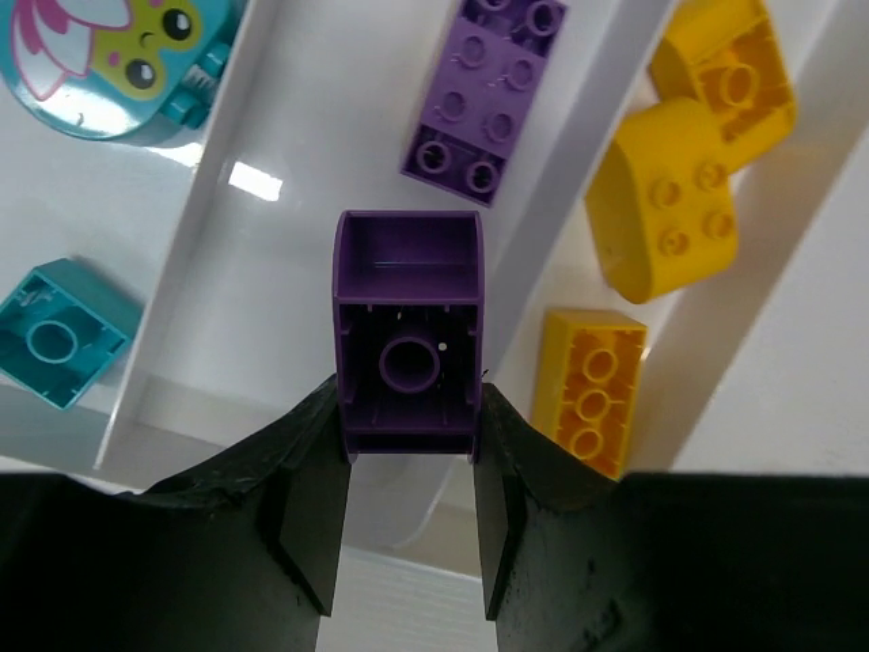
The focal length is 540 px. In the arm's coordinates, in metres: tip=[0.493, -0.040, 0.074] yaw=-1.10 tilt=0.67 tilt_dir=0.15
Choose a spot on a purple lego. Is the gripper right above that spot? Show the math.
Purple lego: at (405, 268)
Spot straight below the gripper: (412, 390)
Offset right in the picture ≈ -0.005 m
Offset up in the picture ≈ 0.037 m
Picture right, in the arm's axes = (cos(yaw), sin(yaw)) = (cos(-1.10), sin(-1.10)) = (0.454, -0.891)
Picture up, in the arm's axes = (-sin(yaw), cos(yaw)) = (0.891, 0.454)
Move = offset right × picture right + offset up × picture up = -0.005 × (0.454, -0.891) + 0.037 × (0.891, 0.454) = (0.031, 0.021) m
New position = tip + move = (0.493, -0.040) + (0.031, 0.021) = (0.524, -0.019) m
Distance to move = √(0.031² + 0.021²) = 0.037 m
Lined up (within 0.02 m)? 0.037 ≥ 0.02, so no
